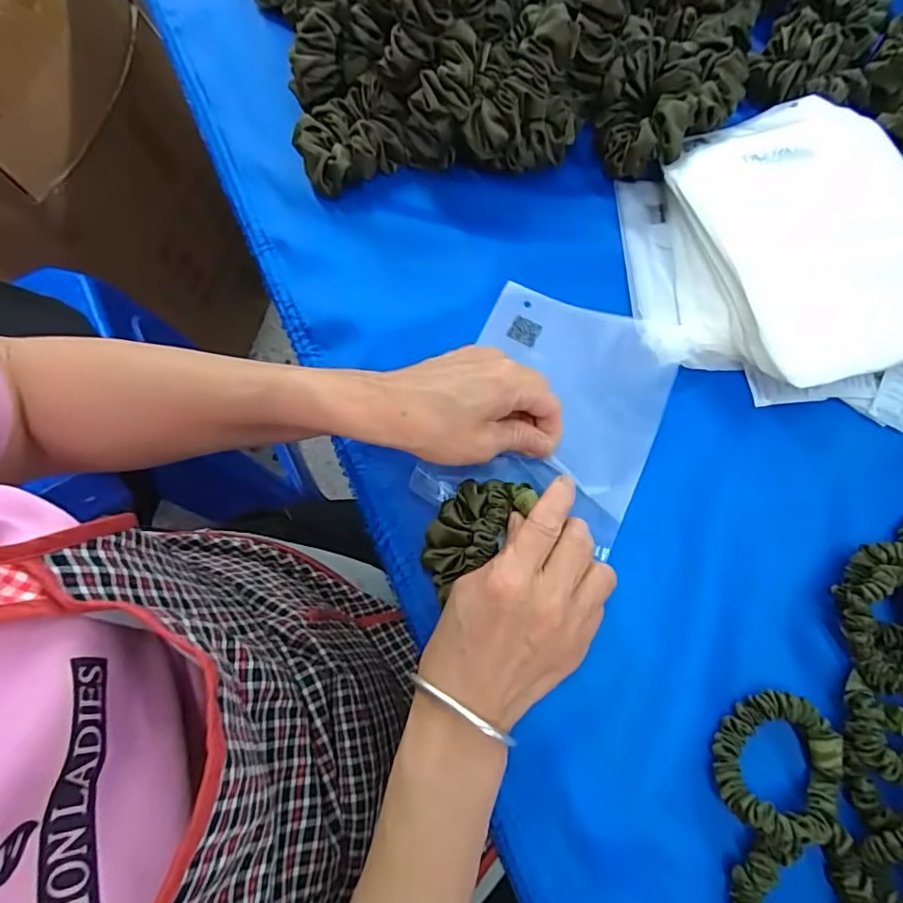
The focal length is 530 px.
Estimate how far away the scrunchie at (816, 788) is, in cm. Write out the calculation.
Edge pixels: (776, 690), (776, 847)
Real size: about 8.2 cm
Size in the image = 847 - 690 = 157 px
Distance = focal length * real size / size in the image = 530 * 8.2 / 157 = 27.7 cm
